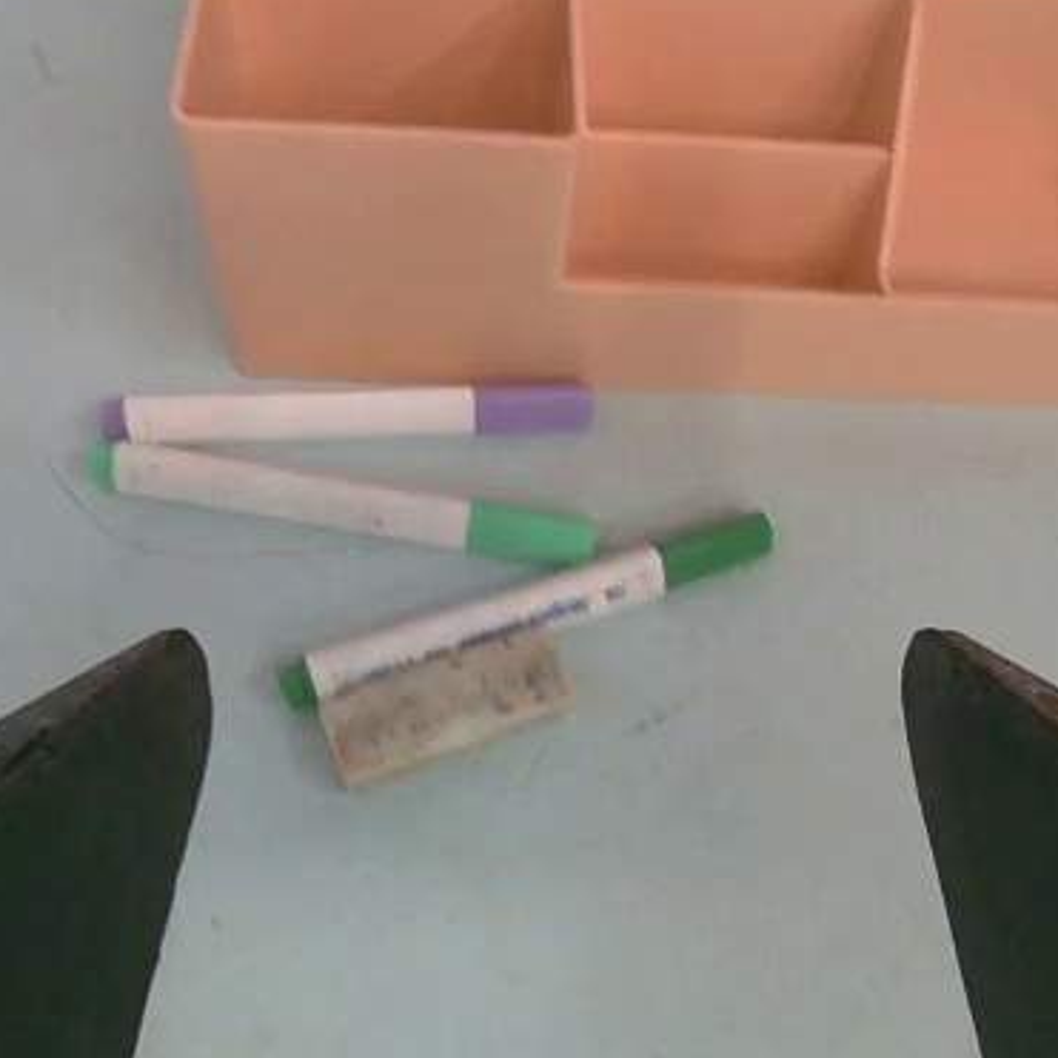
Q1. What's the span of the small pale beige block along its longest direction?
A1. My estimate is 5.3 cm.

Q2. Would the small pale beige block go between two walls 5 cm apart?
A2. Yes

Q3. Depth estimate for the marker at (640, 571), please.
A3. Roughly 29.3 cm.

Q4. What's the depth of the small pale beige block in this frame?
A4. It's 26.9 cm away.

